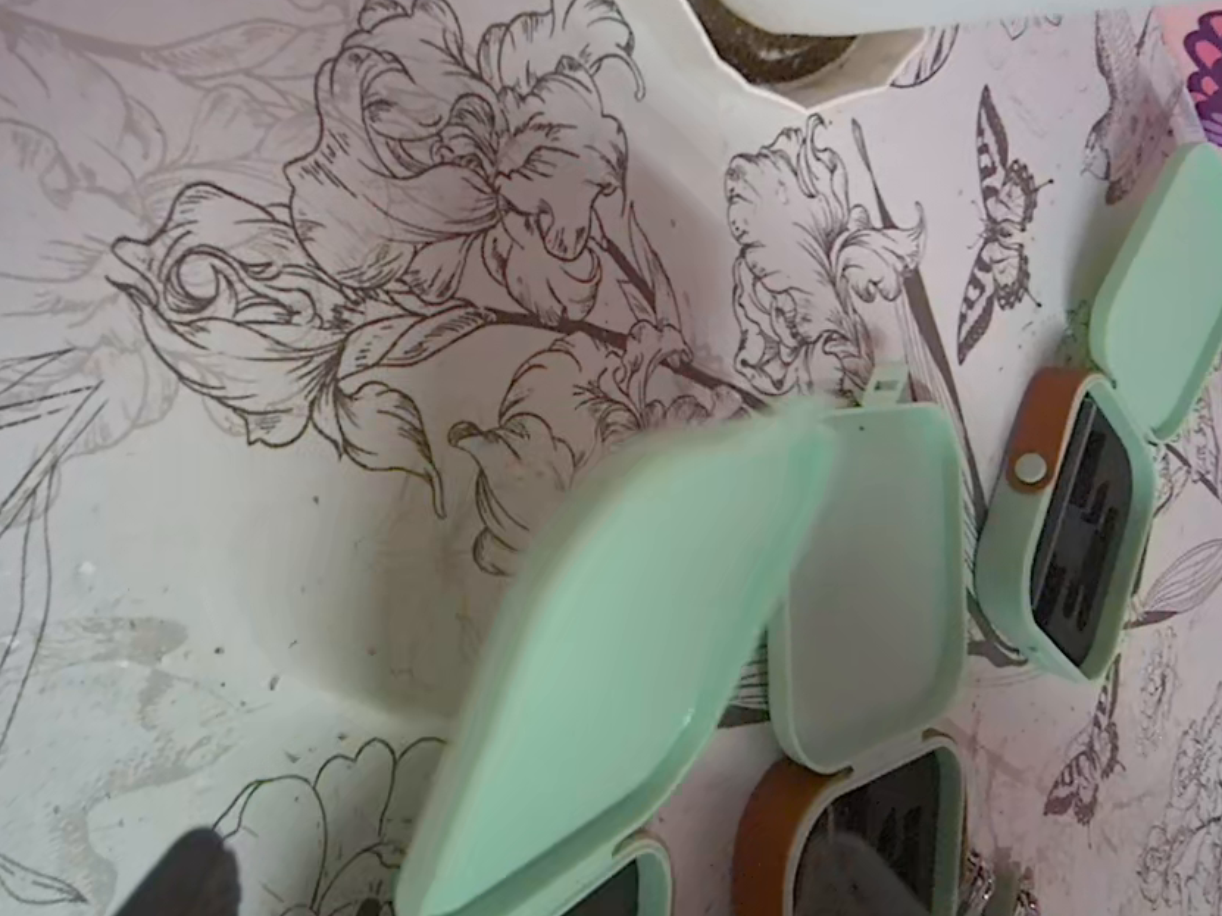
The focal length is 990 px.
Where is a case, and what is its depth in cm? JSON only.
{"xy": [1052, 584], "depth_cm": 42.2}
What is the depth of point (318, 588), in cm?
21.7
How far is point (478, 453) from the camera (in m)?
0.24
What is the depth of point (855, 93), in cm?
29.0
